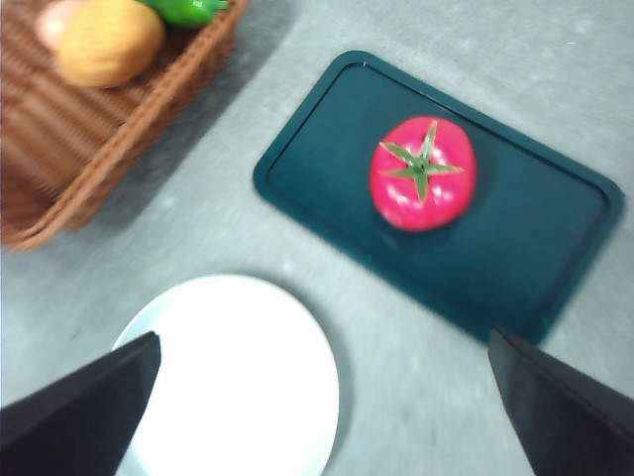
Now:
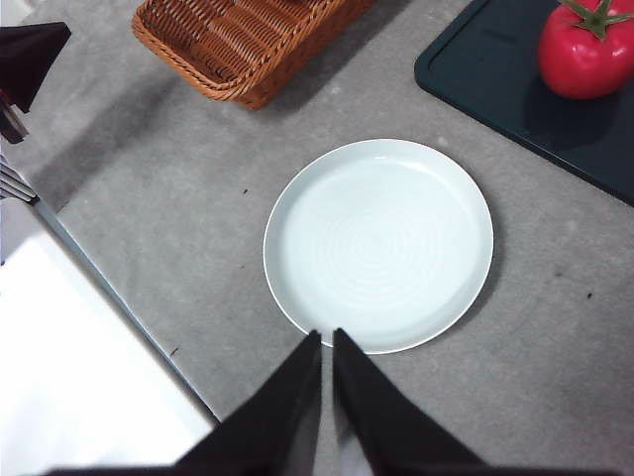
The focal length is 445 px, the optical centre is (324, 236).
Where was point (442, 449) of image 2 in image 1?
on the gripper
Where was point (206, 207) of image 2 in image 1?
[31, 359]
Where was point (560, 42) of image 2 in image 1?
[386, 188]
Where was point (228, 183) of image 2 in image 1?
[54, 326]
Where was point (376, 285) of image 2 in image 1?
[228, 447]
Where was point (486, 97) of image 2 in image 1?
[329, 215]
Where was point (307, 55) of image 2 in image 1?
[129, 162]
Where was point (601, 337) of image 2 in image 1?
out of view
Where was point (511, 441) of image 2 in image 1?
out of view
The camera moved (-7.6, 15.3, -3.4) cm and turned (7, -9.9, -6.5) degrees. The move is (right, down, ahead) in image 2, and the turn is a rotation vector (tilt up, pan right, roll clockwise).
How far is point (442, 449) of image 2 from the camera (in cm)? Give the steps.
Same point in image 1: it moves with the camera, so can't triangulate
Estimated depth ~ 6.9 cm
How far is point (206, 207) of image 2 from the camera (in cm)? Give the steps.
Same point in image 1: (31, 359)
Lens distortion: small
Corrected for the turn = (31, 359) rotated by (-7, 9.9, 6.5) degrees = (109, 377)
Disparity in y = 377 - 207 = 170 px
Pixels from centre = 377 - 236 = 141 px
Depth = (focal length * move down - pixels from centre * move ahead) / disparity = (445 * 15.3 - 141 * (-3.4)) / 170 = (6808.5 - (-479.4)) / 170 = 7287.9 / 170 = 42.9 cm
